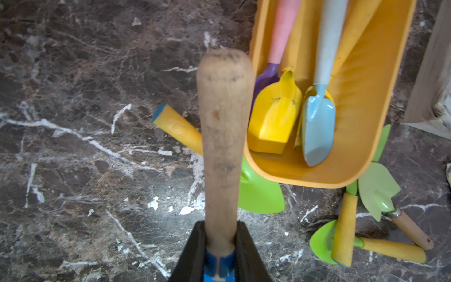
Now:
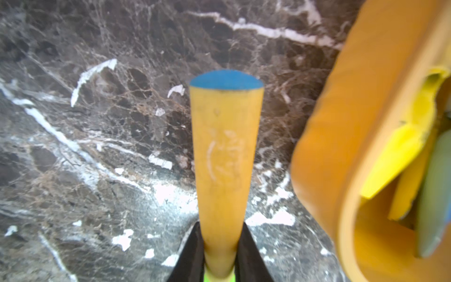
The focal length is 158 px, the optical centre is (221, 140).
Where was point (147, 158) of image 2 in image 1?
[157, 152]
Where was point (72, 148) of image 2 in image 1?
[116, 156]
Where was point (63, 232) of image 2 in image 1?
[119, 206]
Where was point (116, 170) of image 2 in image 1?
[142, 163]
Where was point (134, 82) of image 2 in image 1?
[142, 113]
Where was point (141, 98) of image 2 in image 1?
[147, 120]
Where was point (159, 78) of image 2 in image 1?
[154, 107]
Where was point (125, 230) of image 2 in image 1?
[153, 198]
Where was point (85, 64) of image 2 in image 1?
[115, 110]
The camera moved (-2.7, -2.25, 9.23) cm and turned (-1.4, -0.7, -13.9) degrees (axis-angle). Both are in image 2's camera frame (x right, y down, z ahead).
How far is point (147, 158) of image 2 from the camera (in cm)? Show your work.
In image 1: (157, 152)
Lens distortion: small
Without the rotation = (157, 152) rotated by (1.4, 0.7, 13.9) degrees = (159, 133)
Disparity in y = 133 - 158 = -25 px
Pixels from centre = 133 - 140 = -7 px
Depth = (focal length × move down - pixels from centre × move ahead) / disparity = (158 × (-2.25) - (-7) × 9.23) / (-25) = (-355.5 - (-64.61)) / (-25) = -290.89 / (-25) = 11.6 cm
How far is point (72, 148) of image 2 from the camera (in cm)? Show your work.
In image 1: (116, 156)
Lens distortion: small
Without the rotation = (116, 156) rotated by (1.4, 0.7, 13.9) degrees = (118, 127)
Disparity in x = 118 - 72 = 46 px
Pixels from centre = 118 - 221 = -103 px
Depth = (focal length × move right - pixels from centre × move ahead) / disparity = (158 × (-2.7) - (-103) × 9.23) / 46 = (-426.6 - (-950.69)) / 46 = 524.09 / 46 = 11.4 cm
